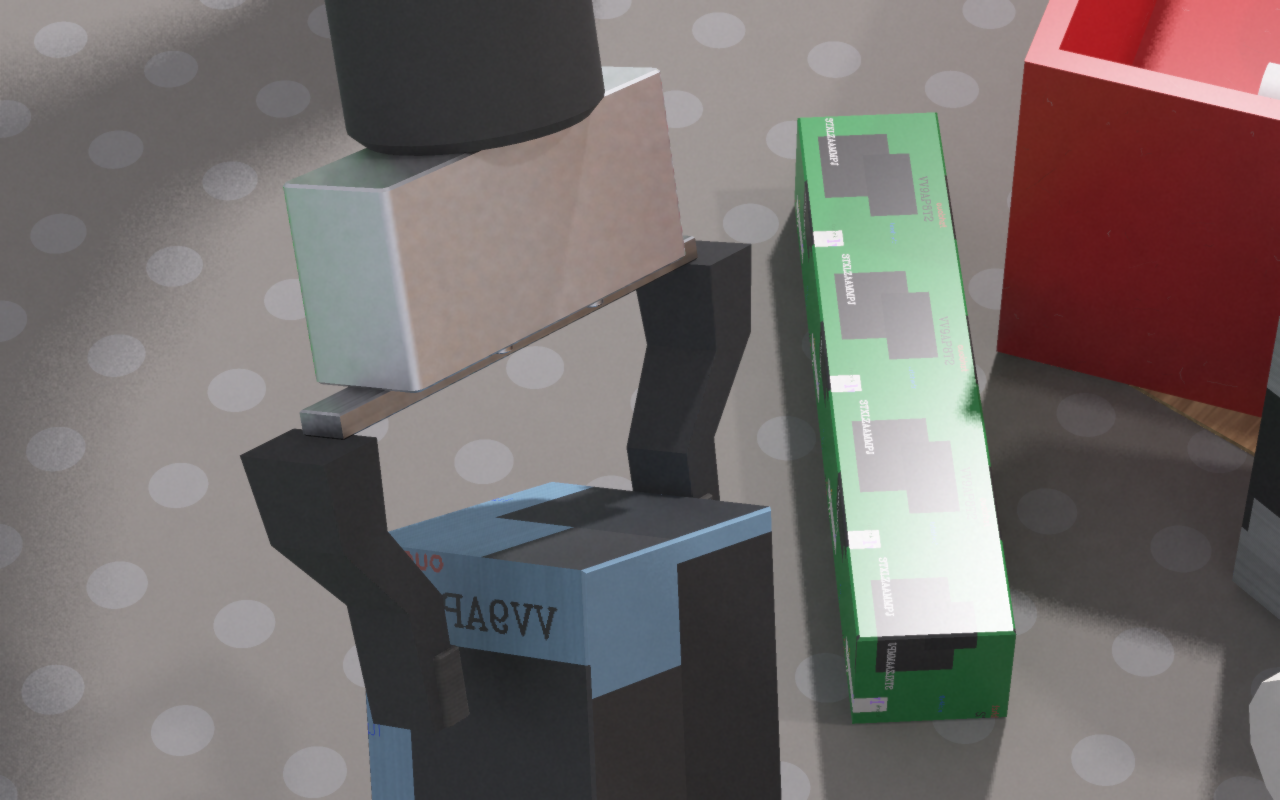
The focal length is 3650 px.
Input: please estimate depth for the spot at pixel (x=888, y=793)
(Unit: centimetres)
Output: Estimated at 100.6 centimetres.
Input: the box at (x=901, y=424) further than 50 centimetres from cam
(yes/no)
Output: yes
Input: For my depth test, please say which of the spot at pixel (x=773, y=630) and the spot at pixel (x=701, y=51) is the farther object.
Output: The spot at pixel (x=701, y=51), I'd say.
Input: Straight-line distance, the box at (x=901, y=424) to the spot at pixel (x=133, y=150)? (Unit: centimetres)
Output: Estimated: 28.6 centimetres.
